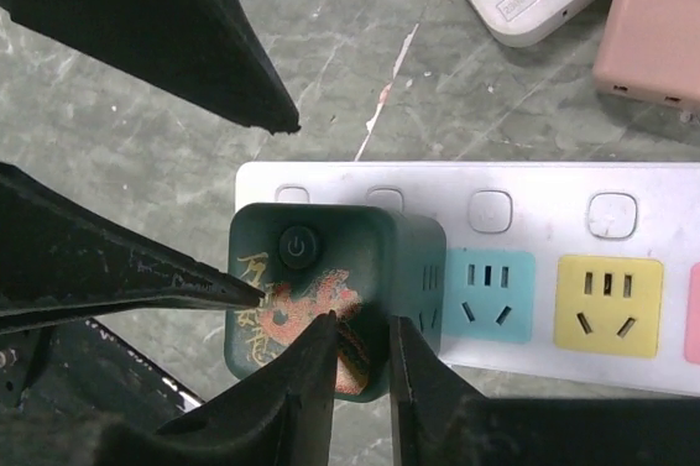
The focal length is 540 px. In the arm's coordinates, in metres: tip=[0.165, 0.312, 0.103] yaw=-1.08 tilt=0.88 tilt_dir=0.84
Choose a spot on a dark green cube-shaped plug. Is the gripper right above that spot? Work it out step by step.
Dark green cube-shaped plug: pixel (345, 258)
Going straight down, the gripper lands at: (366, 326)
Offset right in the image ≈ -0.007 m
Offset up in the image ≈ 0.019 m
Image right, in the arm's axes = (cos(yaw), sin(yaw)) = (cos(-1.08), sin(-1.08)) = (0.471, -0.882)
Image up, in the arm's axes = (-sin(yaw), cos(yaw)) = (0.882, 0.471)
Move = offset right · image right + offset up · image up = -0.007 · (0.471, -0.882) + 0.019 · (0.882, 0.471) = (0.013, 0.015) m
New position = tip + move = (0.165, 0.312) + (0.013, 0.015) = (0.178, 0.327) m
Distance to move = √(0.013² + 0.015²) = 0.01985 m
Lined up (within 0.02 m)? 0.01985 < 0.02, so yes
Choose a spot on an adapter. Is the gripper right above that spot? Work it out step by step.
Adapter: pixel (680, 3)
Going straight down, the gripper lands at: (366, 326)
Offset right in the image ≈ 0.082 m
Offset up in the image ≈ 0.101 m
Image right, in the arm's axes = (cos(yaw), sin(yaw)) = (cos(-1.08), sin(-1.08)) = (0.471, -0.882)
Image up, in the arm's axes = (-sin(yaw), cos(yaw)) = (0.882, 0.471)
Move = offset right · image right + offset up · image up = 0.082 · (0.471, -0.882) + 0.101 · (0.882, 0.471) = (0.128, -0.025) m
New position = tip + move = (0.165, 0.312) + (0.128, -0.025) = (0.293, 0.287) m
Distance to move = √(0.128² + (-0.025)²) = 0.130 m
Lined up (within 0.02 m)? 0.130 ≥ 0.02, so no
